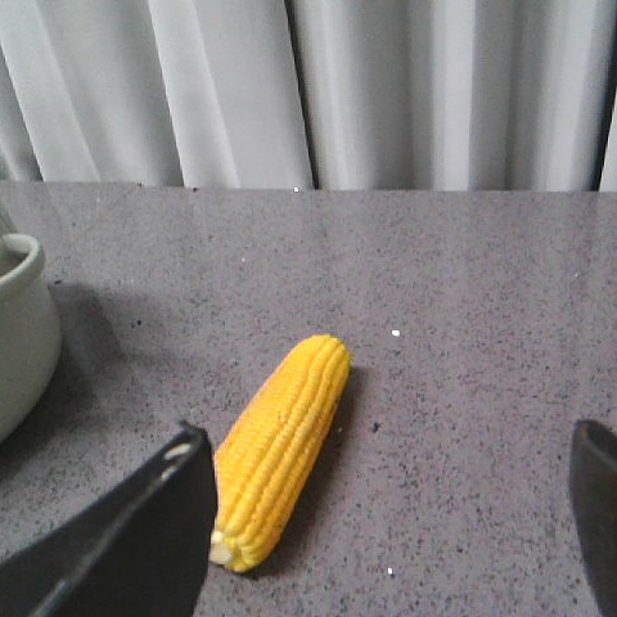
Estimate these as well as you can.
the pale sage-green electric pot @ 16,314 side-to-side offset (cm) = left by 22
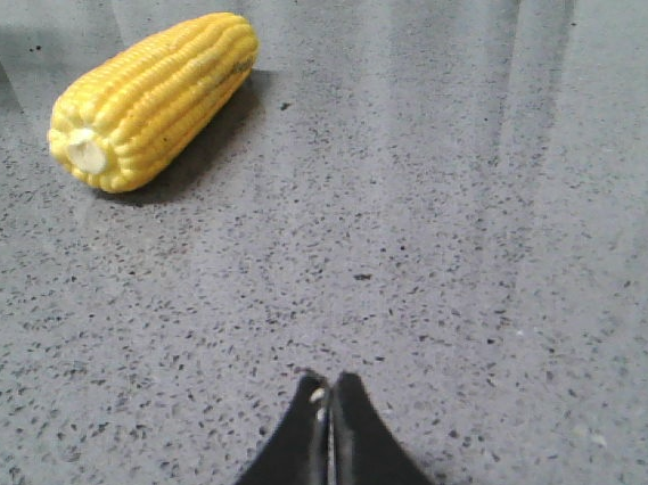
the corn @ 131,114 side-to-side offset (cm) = left by 8
